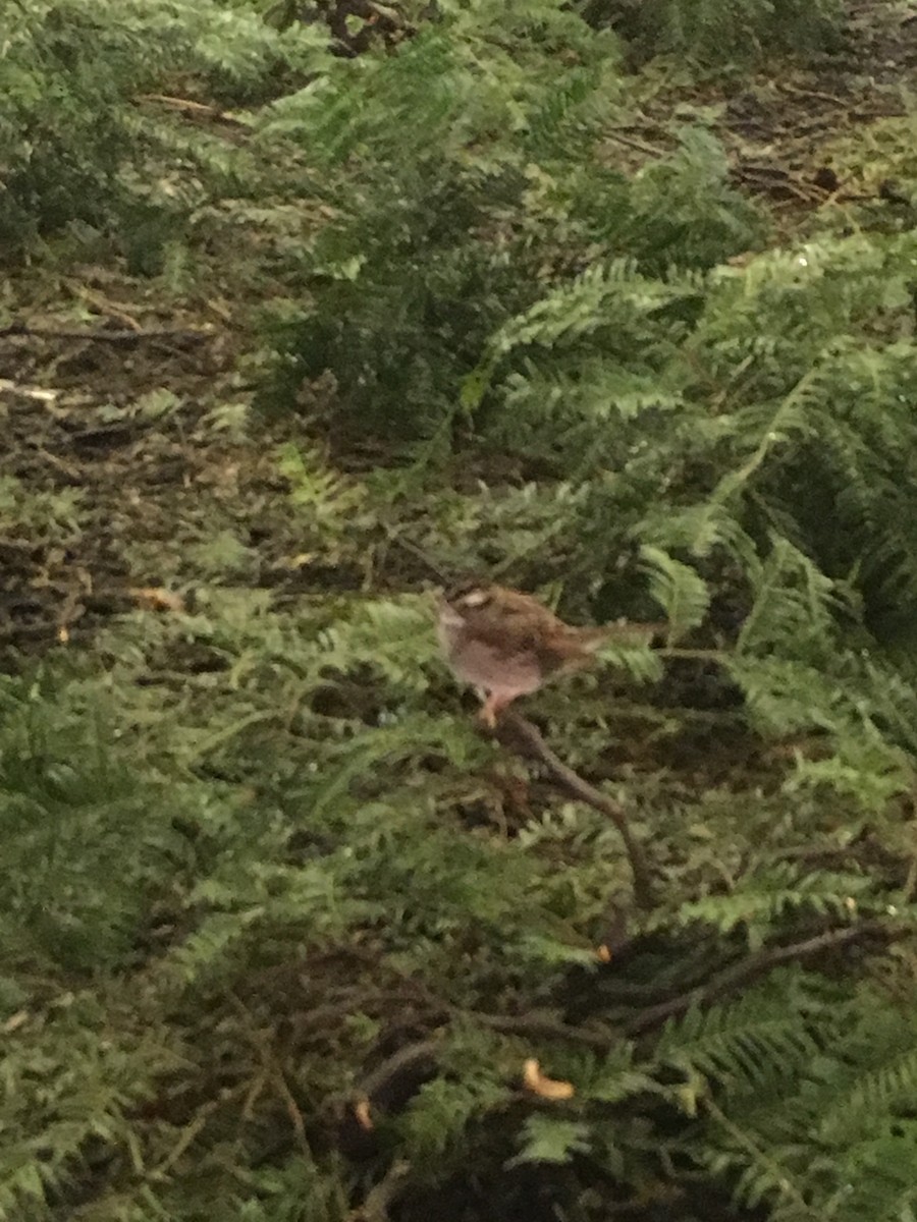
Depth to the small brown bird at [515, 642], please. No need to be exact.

1.7 m.

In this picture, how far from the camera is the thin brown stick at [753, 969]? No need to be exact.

1.6 m.

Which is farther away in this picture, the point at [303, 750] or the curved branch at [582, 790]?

The point at [303, 750].

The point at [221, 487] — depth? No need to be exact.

2.3 m.

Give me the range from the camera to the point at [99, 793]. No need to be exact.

1.8 m.

